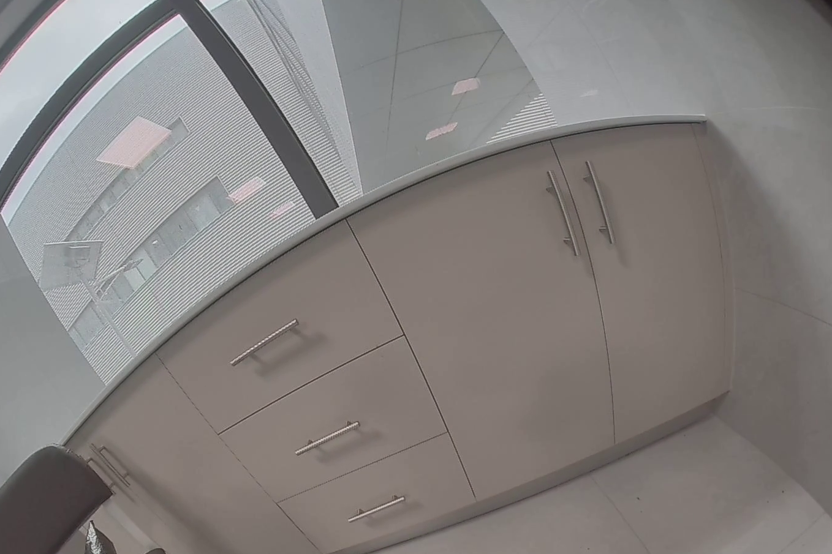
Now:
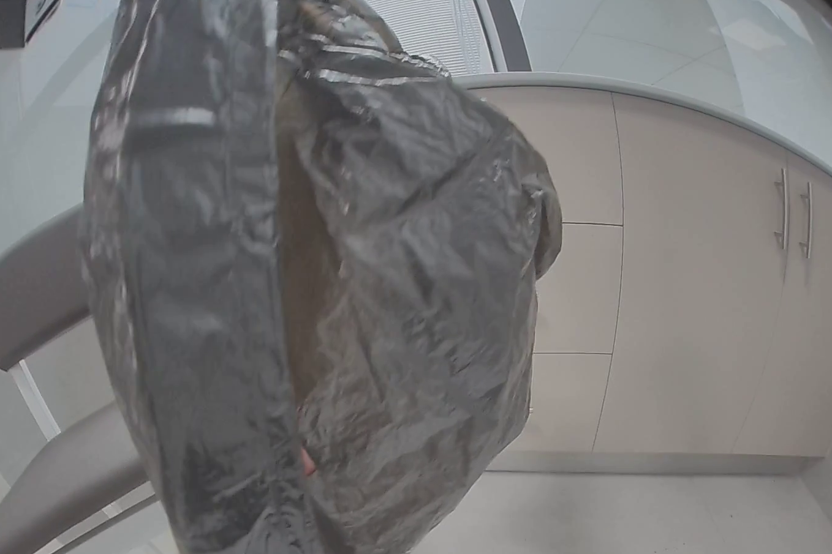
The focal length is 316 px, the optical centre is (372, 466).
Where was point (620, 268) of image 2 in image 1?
[417, 368]
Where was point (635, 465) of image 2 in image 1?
[530, 487]
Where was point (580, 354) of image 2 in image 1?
[420, 443]
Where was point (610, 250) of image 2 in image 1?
[401, 360]
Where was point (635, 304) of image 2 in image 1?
[445, 388]
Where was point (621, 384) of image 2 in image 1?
[469, 448]
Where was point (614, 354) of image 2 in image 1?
[448, 431]
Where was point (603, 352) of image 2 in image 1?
[438, 433]
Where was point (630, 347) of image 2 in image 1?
[459, 419]
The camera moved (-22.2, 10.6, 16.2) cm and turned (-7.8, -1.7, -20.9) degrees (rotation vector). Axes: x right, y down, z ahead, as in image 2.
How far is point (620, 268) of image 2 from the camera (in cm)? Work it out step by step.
Same point in image 1: (417, 368)
Lens distortion: too large to triangulate
Depth by eye ≈ 36.6 cm
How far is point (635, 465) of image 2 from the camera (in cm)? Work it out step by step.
Same point in image 1: (530, 487)
Lens distortion: too large to triangulate
Depth by eye ≈ 63.5 cm
